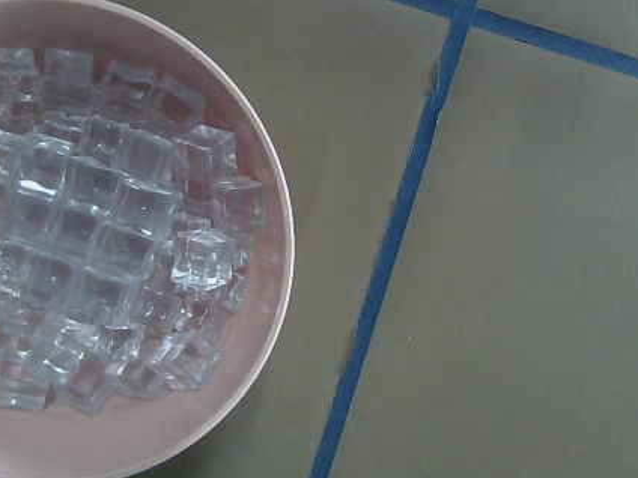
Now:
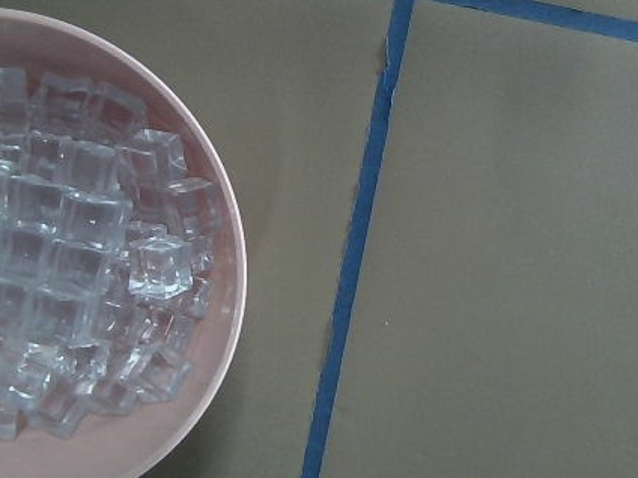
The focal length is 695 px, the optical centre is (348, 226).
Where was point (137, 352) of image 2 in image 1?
[170, 339]
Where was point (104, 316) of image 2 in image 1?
[142, 301]
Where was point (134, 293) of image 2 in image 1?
[175, 282]
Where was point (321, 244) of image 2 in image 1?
[354, 253]
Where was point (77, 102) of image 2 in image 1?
[140, 92]
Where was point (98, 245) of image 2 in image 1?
[147, 232]
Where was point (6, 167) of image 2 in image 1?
[67, 147]
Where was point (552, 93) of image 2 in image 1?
[592, 132]
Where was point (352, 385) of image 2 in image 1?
[369, 394]
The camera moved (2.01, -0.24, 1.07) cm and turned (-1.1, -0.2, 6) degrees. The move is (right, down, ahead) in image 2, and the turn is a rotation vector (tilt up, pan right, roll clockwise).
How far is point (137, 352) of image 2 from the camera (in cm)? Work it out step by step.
In image 1: (170, 339)
Lens distortion: small
Without the rotation = (170, 339) rotated by (1.1, 0.2, -6) degrees = (185, 343)
Parallax in x = 185 - 137 = 48 px
Pixels from centre = 185 - 348 = -163 px
Depth = (focal length × move right - pixels from centre × move ahead) / parallax = (695 × 2.01 - (-163) × 1.07) / 48 = (1396.95 - (-174.41)) / 48 = 1571.36 / 48 = 32.7 cm
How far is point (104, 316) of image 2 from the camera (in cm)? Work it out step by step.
In image 1: (142, 301)
Lens distortion: small
Without the rotation = (142, 301) rotated by (1.1, 0.2, -6) degrees = (153, 308)
Parallax in x = 153 - 104 = 49 px
Pixels from centre = 153 - 348 = -195 px
Depth = (focal length × move right - pixels from centre × move ahead) / parallax = (695 × 2.01 - (-195) × 1.07) / 49 = (1396.95 - (-208.65)) / 49 = 1605.6 / 49 = 32.8 cm
